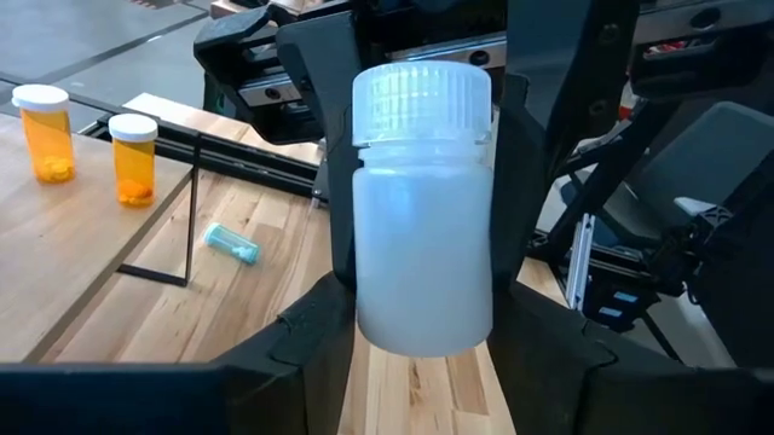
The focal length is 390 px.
Q: What translation, sideways and vertical only, points the jaws at the white cap @ (x=420, y=100)? Answer in a sentence.
A: Slide 0.1 inches to the left and 2.0 inches up.
